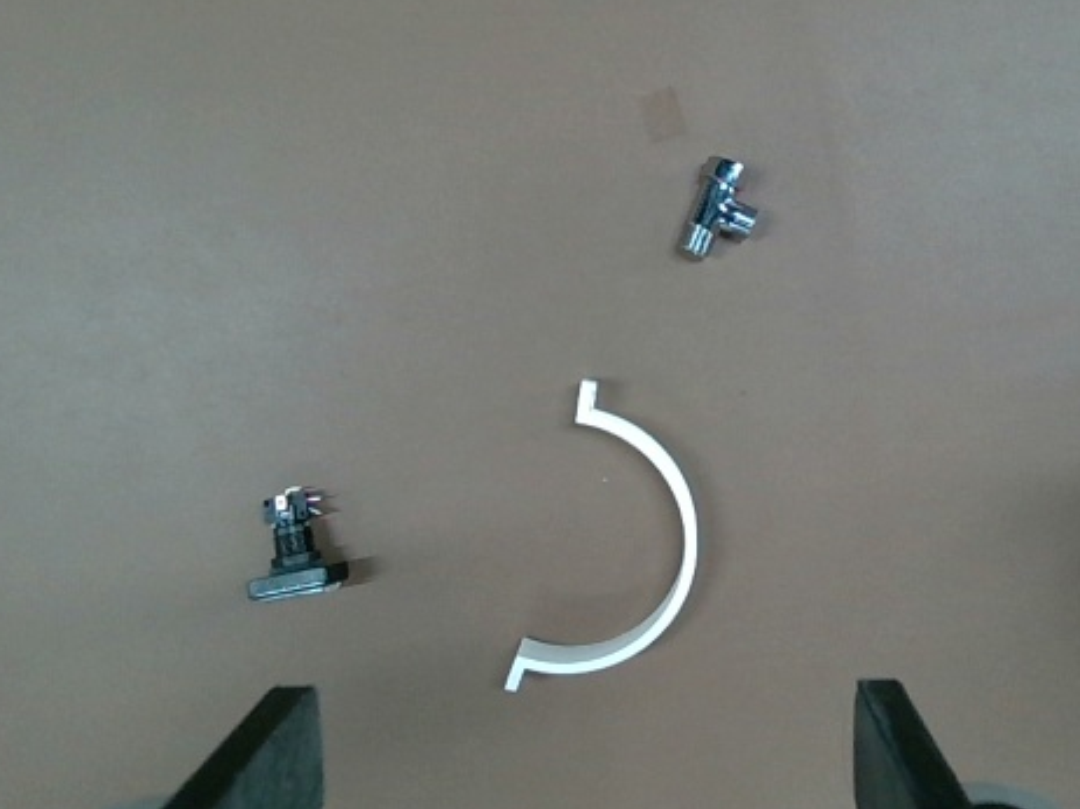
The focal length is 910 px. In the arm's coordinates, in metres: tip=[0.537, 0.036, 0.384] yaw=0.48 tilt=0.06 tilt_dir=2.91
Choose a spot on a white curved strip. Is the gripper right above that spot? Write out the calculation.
White curved strip: at (541, 655)
Going straight down, the gripper lands at: (663, 429)
Offset right in the image ≈ -0.077 m
Offset up in the image ≈ -0.138 m
Image right, in the arm's axes = (cos(yaw), sin(yaw)) = (cos(0.48), sin(0.48)) = (0.887, 0.462)
Image up, in the arm's axes = (-sin(yaw), cos(yaw)) = (-0.462, 0.887)
Move = offset right * image right + offset up * image up = -0.077 * (0.887, 0.462) + (-0.138) * (-0.462, 0.887) = (-0.005, -0.158) m
Goal = tip + move = (0.537, 0.036) + (-0.005, -0.158) = (0.532, -0.122) m
Distance to move = sqrt((-0.005)^2 + (-0.158)^2) = 0.158 m
Lined up (within 0.02 m)? 0.158 >= 0.02, so no
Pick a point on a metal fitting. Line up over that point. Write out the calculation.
Metal fitting: at (718, 216)
Going straight down, the gripper lands at: (663, 429)
Offset right in the image ≈ 0.037 m
Offset up in the image ≈ 0.129 m
Image right, in the arm's axes = (cos(yaw), sin(yaw)) = (cos(0.48), sin(0.48)) = (0.887, 0.462)
Image up, in the arm's axes = (-sin(yaw), cos(yaw)) = (-0.462, 0.887)
Move = offset right * image right + offset up * image up = 0.037 * (0.887, 0.462) + 0.129 * (-0.462, 0.887) = (-0.027, 0.132) m
Goal = tip + move = (0.537, 0.036) + (-0.027, 0.132) = (0.510, 0.168) m
Distance to move = sqrt((-0.027)^2 + 0.132^2) = 0.135 m
Already lined up (within 0.02 m)? 0.135 >= 0.02, so no
